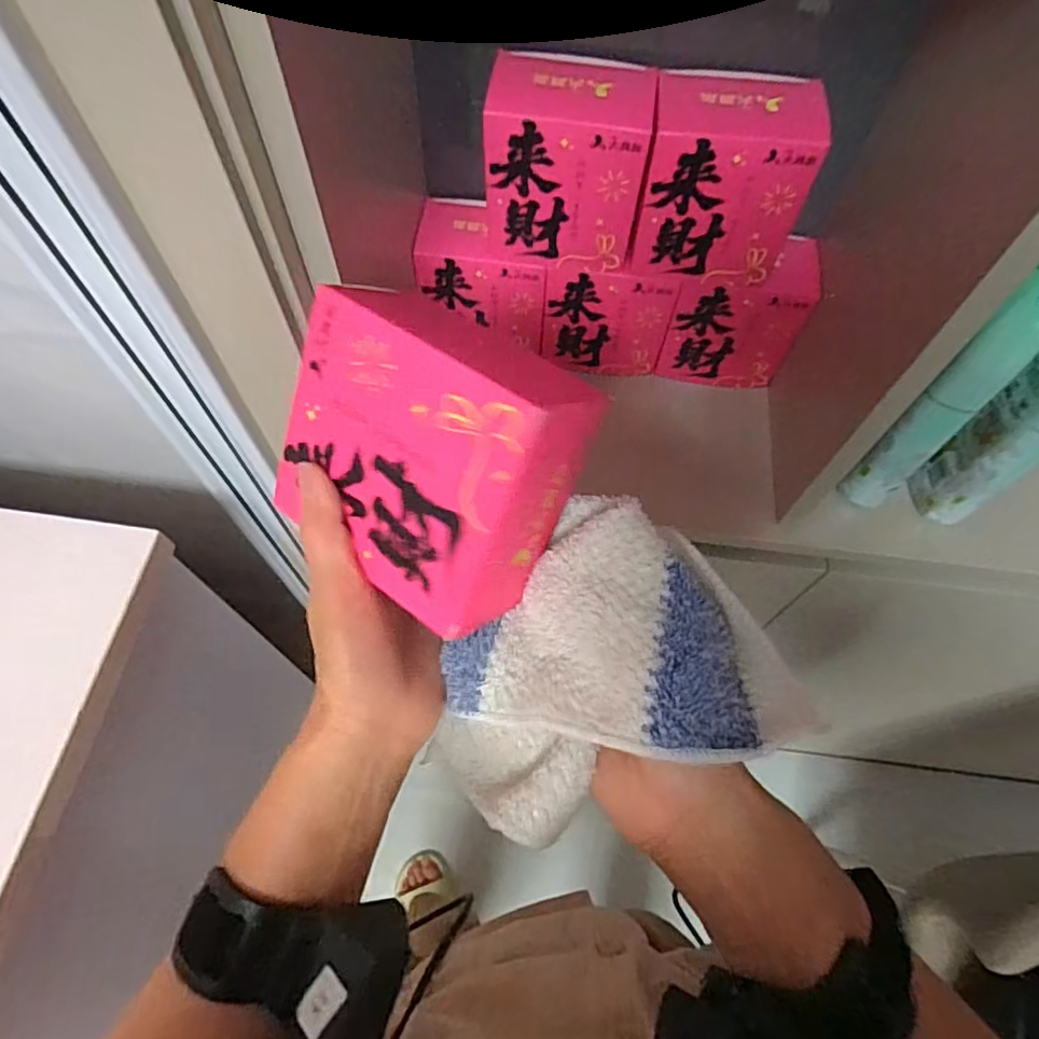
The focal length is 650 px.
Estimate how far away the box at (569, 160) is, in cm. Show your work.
Edges: (558, 54), (558, 265)
Physical size ~ 14.5 cm
Size in the image = 265 - 54 = 211 px
Distance from the camera = focal length * physical size / size in the image = 650 * 14.5 / 211 = 44.7 cm
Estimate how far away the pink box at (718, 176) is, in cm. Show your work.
Edges: (730, 72), (730, 277)
Physical size ~ 13.9 cm
Size in the image = 277 - 72 = 205 px
Distance from the camera = focal length * physical size / size in the image = 650 * 13.9 / 205 = 44.1 cm
